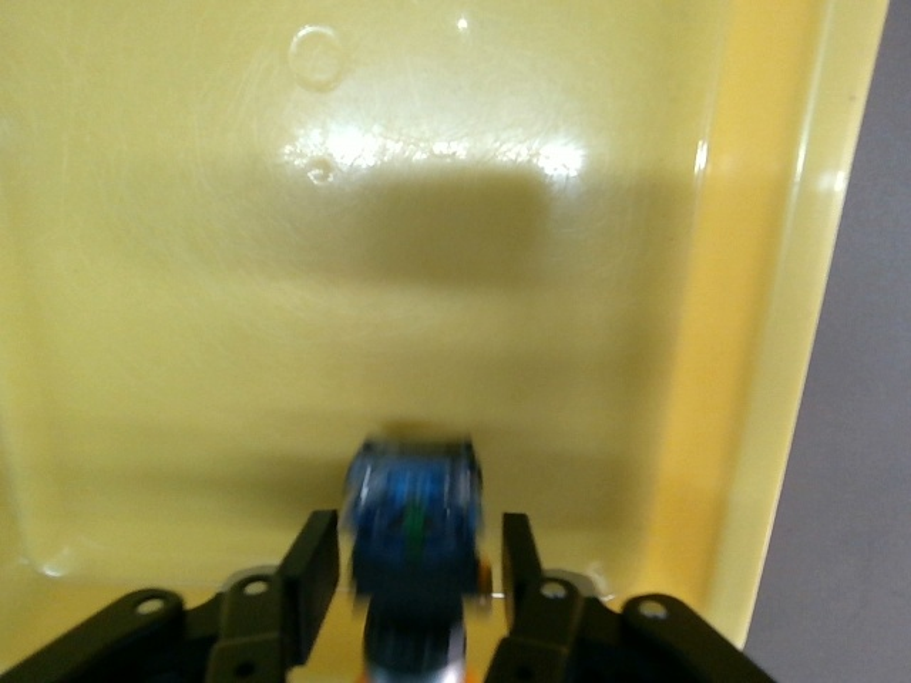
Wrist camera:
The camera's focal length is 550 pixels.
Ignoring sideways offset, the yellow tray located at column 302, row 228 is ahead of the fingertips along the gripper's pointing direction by 0.3 inches.
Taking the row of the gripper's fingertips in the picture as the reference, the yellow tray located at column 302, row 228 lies above it.
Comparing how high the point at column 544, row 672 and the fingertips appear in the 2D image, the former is lower.
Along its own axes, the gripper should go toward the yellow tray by 1.4 inches left and 3.7 inches up.
